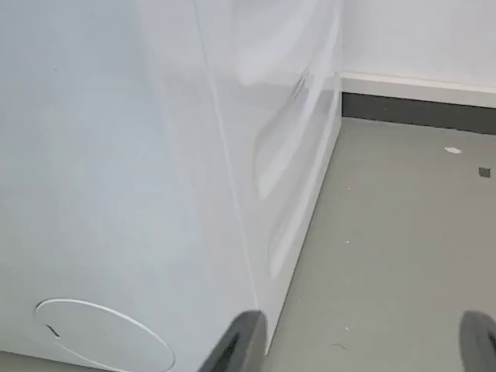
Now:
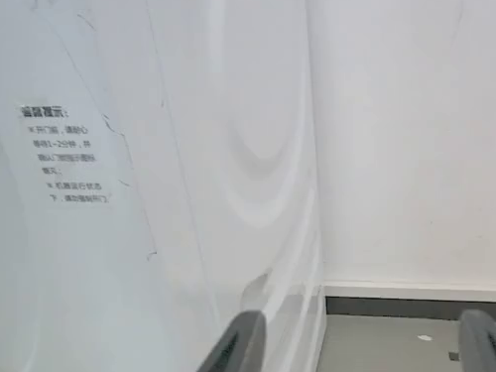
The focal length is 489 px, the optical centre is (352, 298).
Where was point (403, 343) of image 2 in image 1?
[427, 155]
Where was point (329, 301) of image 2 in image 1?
[346, 98]
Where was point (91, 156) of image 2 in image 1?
out of view
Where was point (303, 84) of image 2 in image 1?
out of view
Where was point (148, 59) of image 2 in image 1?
out of view
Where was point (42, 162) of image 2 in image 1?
out of view
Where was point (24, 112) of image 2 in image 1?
out of view
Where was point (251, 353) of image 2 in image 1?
on the gripper
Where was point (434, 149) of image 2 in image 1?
out of view
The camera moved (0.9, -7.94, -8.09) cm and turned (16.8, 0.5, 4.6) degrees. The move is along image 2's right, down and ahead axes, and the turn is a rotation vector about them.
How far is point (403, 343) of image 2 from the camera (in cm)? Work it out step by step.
Same point in image 1: (427, 155)
Lens distortion: small
Without the rotation = (427, 155) rotated by (-16.8, -0.5, -4.6) degrees = (414, 297)
Disparity in y = 297 - 343 = -46 px
Pixels from centre = 297 - 298 = -1 px
Depth = (focal length · move down - pixels from centre · move ahead) / disparity = (489 · (-7.94) - (-1) · (-8.09)) / (-46) = (-3882.66 - 8.09) / (-46) = -3890.75 / (-46) = 84.6 cm
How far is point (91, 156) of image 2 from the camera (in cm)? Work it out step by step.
Same point in image 1: out of view, so can't triangulate
Estimated depth ≈ 22.6 cm
